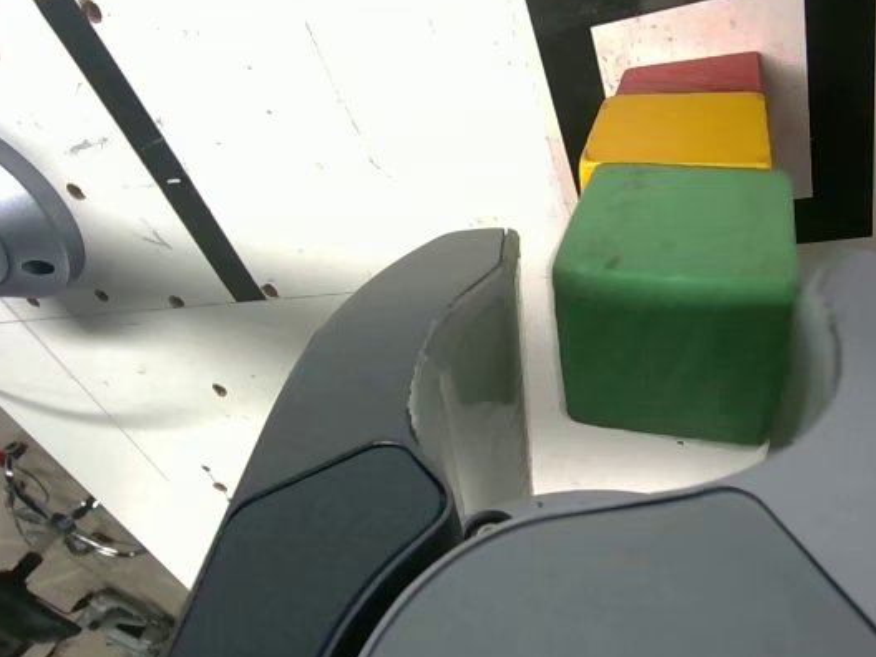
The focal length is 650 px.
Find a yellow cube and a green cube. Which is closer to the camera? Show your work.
Yellow cube: at (719, 130), depth ≈ 14.9 cm
Green cube: at (674, 277), depth ≈ 10.8 cm
Comparison: 10.8 < 14.9
Answer: green cube
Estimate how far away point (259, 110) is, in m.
0.25
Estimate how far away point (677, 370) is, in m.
0.12
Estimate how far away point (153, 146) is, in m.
0.28
